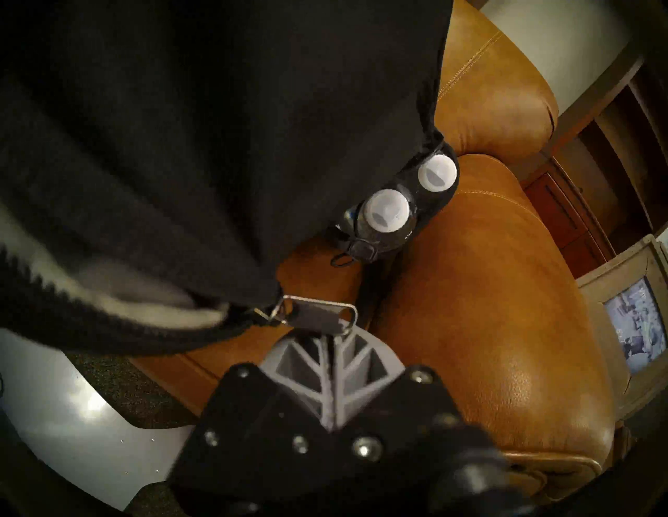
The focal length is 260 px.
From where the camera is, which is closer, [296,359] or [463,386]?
[296,359]

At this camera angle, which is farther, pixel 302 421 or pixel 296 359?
pixel 296 359

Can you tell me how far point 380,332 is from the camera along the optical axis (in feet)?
0.810

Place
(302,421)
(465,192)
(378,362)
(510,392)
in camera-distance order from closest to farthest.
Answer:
(302,421)
(378,362)
(510,392)
(465,192)

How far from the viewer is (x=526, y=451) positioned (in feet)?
0.389

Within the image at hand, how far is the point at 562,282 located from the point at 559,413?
0.152 meters

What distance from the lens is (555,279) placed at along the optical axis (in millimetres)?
220

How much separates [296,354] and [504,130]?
71.1 centimetres

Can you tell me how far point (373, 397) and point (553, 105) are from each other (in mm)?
853

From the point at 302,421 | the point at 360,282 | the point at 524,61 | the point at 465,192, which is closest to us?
the point at 302,421

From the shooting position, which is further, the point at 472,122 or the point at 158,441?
the point at 472,122

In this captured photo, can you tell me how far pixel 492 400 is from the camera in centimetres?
13.9

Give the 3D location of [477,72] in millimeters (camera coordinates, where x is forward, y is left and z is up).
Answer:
(494, -330, 408)

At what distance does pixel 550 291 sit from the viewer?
199 mm

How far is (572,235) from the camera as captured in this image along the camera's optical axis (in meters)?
1.116

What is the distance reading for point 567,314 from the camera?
18.3 centimetres

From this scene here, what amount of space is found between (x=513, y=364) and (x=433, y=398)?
0.128 m

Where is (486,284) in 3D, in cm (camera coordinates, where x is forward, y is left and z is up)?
(20.6, -13.3, -2.6)

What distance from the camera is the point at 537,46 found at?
3.359 ft

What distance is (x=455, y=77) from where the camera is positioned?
502mm

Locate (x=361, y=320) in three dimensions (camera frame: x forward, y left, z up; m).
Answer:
(0.282, -0.035, -0.074)

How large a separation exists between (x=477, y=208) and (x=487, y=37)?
507 mm

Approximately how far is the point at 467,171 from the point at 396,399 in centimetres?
50.5
